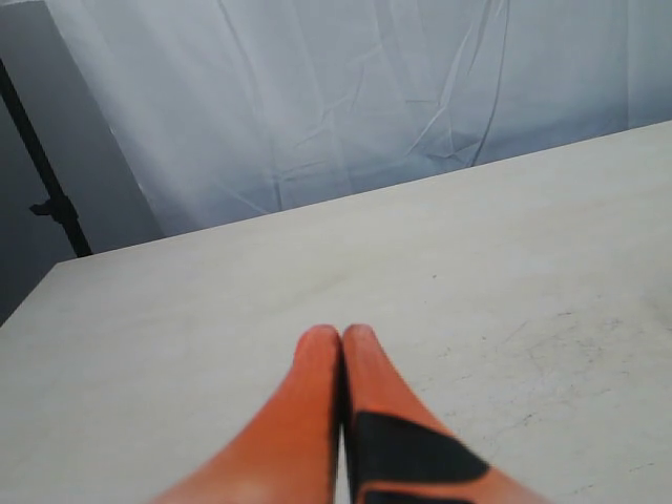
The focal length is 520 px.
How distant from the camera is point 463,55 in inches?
26.78

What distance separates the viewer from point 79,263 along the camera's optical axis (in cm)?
72.3

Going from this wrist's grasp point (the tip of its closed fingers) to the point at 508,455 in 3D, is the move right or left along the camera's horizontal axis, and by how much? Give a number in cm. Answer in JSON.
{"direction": "right", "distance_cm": 10.2}

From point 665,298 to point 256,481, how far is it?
418mm

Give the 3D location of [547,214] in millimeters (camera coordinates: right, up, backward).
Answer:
(220, 14, -535)

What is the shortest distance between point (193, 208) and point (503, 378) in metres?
0.548

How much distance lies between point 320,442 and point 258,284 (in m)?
0.487

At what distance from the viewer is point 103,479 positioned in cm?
36.9

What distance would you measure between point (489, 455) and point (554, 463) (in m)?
0.036

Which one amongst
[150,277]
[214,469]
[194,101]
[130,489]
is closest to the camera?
[214,469]

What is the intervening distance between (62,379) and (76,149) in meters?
0.372

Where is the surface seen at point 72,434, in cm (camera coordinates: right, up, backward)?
(-20.9, -16.5, -41.8)

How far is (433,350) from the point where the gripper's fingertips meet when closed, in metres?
0.298

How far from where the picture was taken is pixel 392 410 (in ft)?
0.265

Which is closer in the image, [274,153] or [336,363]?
[336,363]

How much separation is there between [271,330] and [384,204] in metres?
0.248

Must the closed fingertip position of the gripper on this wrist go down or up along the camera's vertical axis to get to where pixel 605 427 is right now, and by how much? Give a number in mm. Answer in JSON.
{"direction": "down", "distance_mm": 86}

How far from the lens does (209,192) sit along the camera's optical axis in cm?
76.6

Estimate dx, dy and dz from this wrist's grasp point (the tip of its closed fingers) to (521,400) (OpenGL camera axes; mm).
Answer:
(121, -81, -221)

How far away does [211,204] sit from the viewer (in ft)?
2.538

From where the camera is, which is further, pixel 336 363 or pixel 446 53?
pixel 446 53

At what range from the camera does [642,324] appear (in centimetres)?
37.3

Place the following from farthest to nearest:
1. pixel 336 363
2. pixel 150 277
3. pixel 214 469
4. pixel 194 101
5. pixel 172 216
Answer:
pixel 172 216 → pixel 194 101 → pixel 150 277 → pixel 336 363 → pixel 214 469

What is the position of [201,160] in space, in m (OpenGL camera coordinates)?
(-0.190, 0.098, -0.741)

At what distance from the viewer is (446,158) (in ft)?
2.445

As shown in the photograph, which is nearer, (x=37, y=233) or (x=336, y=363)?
(x=336, y=363)

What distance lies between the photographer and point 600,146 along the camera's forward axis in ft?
2.142
